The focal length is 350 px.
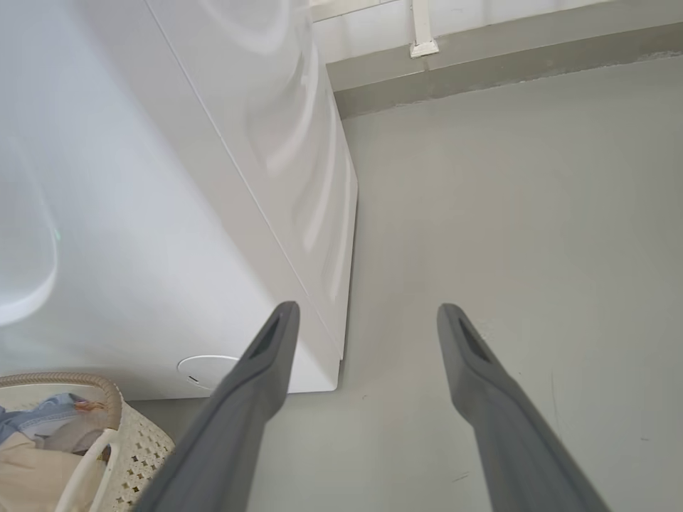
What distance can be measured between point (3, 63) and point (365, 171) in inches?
23.36

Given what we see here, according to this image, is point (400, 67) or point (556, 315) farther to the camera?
point (400, 67)

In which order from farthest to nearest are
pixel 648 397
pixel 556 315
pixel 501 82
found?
pixel 501 82 > pixel 556 315 > pixel 648 397

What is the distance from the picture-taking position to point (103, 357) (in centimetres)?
36.7

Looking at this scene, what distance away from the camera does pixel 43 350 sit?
364 mm

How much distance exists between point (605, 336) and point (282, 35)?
479 mm

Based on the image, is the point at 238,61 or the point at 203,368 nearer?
the point at 238,61

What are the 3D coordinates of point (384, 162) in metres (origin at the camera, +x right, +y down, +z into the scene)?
(0.088, -0.191, 0.708)

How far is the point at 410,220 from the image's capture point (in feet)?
1.91

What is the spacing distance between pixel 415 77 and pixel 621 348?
0.66m

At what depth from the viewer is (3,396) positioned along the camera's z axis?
15.99 inches

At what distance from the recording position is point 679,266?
1.308 ft

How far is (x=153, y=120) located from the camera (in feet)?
0.57

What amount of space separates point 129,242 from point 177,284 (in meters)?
0.04

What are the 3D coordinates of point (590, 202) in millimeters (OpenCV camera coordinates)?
(371, -80, 499)

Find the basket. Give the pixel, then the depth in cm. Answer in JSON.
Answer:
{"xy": [138, 441], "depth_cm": 35.0}

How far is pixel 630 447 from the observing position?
308 mm

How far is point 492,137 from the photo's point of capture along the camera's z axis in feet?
2.17
